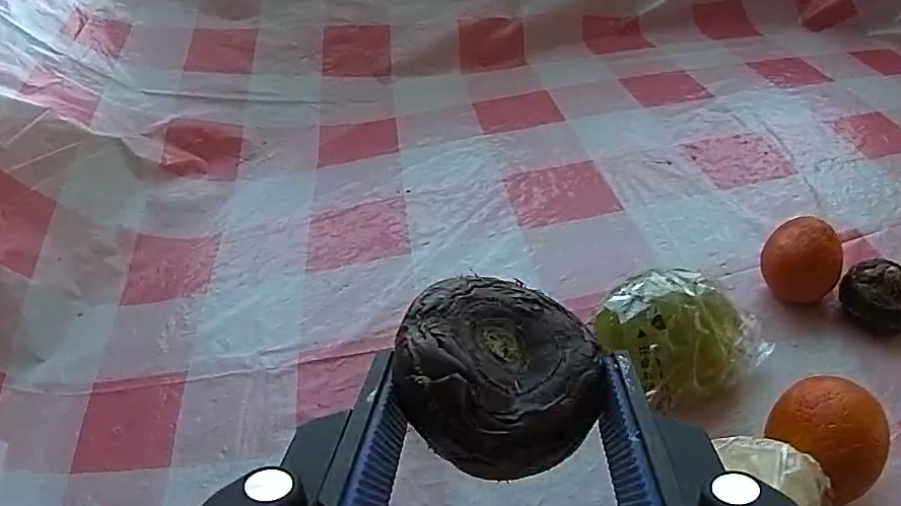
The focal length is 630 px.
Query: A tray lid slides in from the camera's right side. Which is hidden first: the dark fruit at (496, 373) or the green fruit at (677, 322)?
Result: the green fruit
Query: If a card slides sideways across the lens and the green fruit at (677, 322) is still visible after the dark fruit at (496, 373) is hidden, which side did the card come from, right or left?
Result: left
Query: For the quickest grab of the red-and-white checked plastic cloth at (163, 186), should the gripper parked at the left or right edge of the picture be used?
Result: left
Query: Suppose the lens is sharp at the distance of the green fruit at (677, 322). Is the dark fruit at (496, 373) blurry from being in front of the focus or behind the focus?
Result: in front of the focus
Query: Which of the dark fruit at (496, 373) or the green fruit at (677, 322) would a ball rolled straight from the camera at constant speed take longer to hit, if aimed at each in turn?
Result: the green fruit
